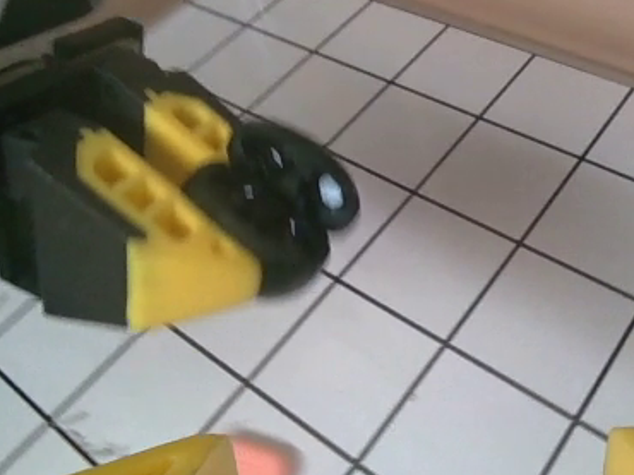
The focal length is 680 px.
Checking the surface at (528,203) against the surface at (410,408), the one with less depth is the surface at (410,408).
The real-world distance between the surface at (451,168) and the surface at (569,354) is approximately 19.0 centimeters.
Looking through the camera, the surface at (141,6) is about 83.5 centimeters away.
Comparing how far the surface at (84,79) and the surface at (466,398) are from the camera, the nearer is the surface at (84,79).
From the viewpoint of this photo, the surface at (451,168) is 55.9 centimeters away.
